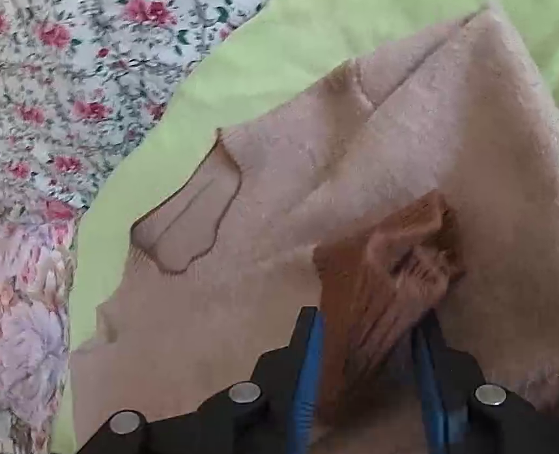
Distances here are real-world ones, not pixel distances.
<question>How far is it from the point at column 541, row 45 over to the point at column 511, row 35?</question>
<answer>14 mm</answer>
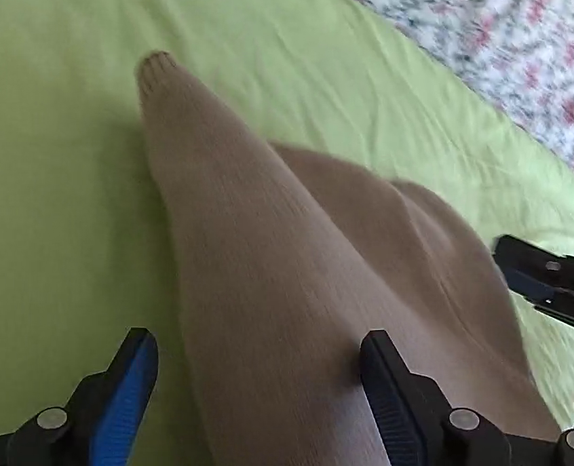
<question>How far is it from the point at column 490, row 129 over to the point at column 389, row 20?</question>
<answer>213 mm</answer>
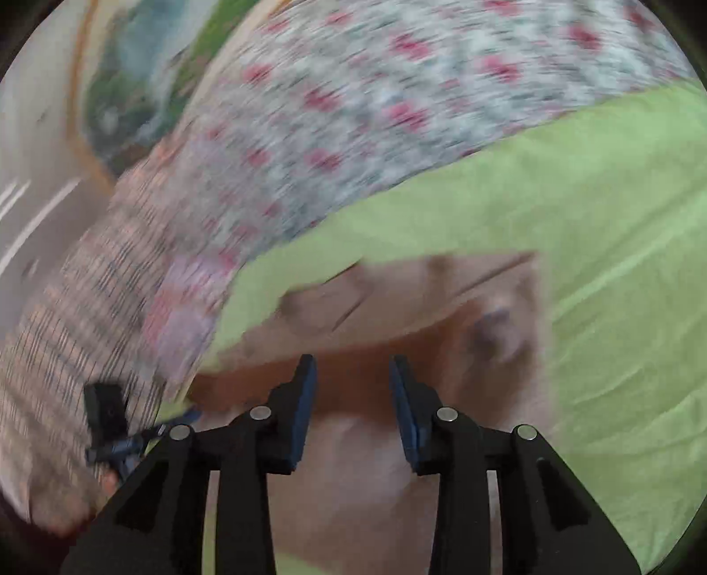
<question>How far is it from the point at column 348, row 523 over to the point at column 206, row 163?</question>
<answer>579 mm</answer>
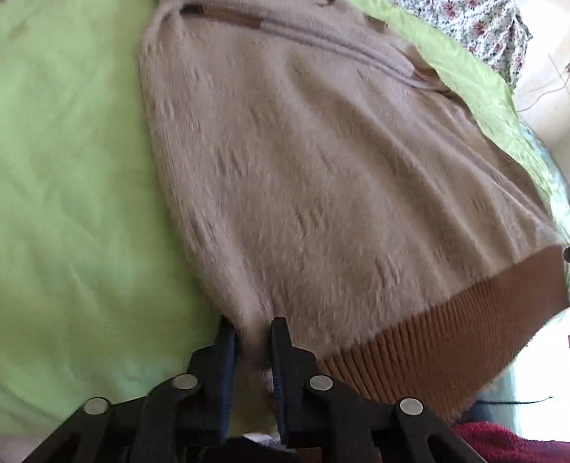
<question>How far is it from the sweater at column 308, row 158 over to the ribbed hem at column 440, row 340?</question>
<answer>146 mm</answer>
